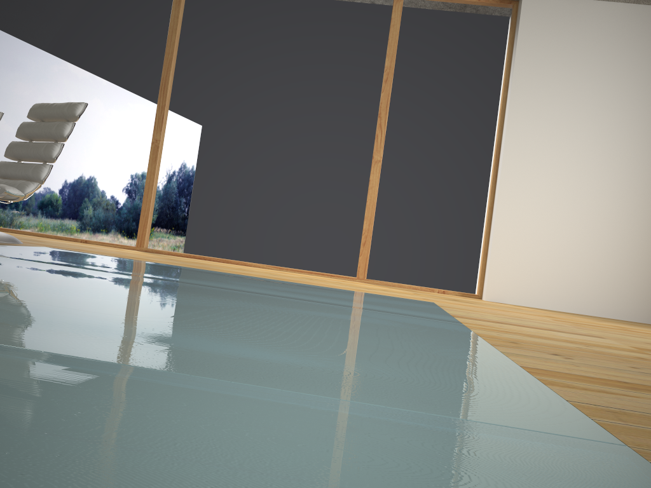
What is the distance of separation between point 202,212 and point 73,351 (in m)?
3.93

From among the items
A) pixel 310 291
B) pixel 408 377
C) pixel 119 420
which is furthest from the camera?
pixel 310 291

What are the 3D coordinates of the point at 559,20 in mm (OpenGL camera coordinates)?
(1839, 1630, -4435)

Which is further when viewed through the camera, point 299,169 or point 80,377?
point 299,169

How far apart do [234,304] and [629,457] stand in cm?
130

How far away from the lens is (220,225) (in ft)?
15.5

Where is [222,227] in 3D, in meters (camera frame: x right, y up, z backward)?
(-0.87, -0.01, -4.73)

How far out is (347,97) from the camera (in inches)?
185

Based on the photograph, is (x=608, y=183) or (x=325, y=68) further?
(x=325, y=68)

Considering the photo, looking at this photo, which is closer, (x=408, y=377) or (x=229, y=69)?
(x=408, y=377)

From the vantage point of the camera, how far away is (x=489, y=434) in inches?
29.2

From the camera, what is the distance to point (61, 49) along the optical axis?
16.2 ft

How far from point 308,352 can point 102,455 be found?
67 centimetres

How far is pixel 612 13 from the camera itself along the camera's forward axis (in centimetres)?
440

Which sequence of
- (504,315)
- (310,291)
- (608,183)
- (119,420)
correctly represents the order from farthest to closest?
(608,183) > (504,315) > (310,291) > (119,420)

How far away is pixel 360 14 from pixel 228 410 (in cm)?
453

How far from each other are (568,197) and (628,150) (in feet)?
1.90

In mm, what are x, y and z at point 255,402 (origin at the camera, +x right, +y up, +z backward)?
(-92, -230, -739)

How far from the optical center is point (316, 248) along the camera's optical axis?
465cm

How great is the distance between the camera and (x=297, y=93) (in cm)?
474

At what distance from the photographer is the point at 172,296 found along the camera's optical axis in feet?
5.93

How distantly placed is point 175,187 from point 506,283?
9.22 ft

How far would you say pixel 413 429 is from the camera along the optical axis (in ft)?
2.35
